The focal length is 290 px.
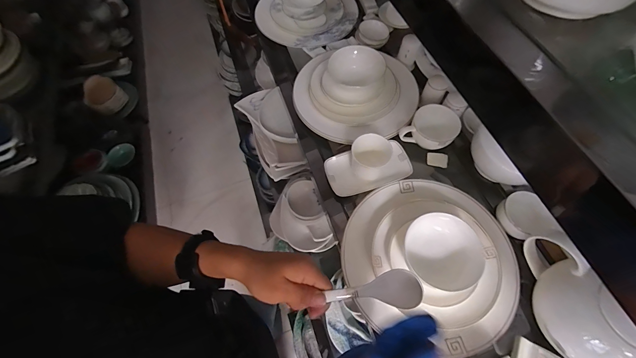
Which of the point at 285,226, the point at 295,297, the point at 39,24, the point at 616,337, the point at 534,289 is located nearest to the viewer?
the point at 295,297

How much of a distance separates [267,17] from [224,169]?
1.31 metres

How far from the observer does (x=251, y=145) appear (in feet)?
5.17

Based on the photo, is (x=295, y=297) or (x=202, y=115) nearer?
(x=295, y=297)

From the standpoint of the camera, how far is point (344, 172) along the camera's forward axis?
545 millimetres

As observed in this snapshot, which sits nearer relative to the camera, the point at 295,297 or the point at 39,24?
the point at 295,297

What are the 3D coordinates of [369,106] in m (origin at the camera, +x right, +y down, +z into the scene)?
(0.103, -0.146, 0.574)

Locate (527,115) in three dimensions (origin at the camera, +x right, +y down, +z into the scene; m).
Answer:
(1.103, -0.335, 1.505)

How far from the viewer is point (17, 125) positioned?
1.03 meters

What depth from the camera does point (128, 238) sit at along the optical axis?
0.39 metres

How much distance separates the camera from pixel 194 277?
37.1 cm

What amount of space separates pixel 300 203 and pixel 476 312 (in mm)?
485

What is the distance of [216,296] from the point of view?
1.248ft

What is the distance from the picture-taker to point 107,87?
1630 millimetres

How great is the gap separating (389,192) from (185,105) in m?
1.75

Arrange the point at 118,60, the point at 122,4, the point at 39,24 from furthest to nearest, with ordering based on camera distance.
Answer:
the point at 122,4, the point at 118,60, the point at 39,24

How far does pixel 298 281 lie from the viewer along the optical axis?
0.33 metres

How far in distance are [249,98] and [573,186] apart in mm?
801

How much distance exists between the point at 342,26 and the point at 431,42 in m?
1.50

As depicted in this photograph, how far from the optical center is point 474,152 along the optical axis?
536mm

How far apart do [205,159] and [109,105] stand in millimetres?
594

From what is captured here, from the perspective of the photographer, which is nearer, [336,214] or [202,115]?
[336,214]

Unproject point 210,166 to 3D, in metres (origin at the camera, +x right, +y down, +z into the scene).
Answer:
(-0.704, -0.081, 1.883)
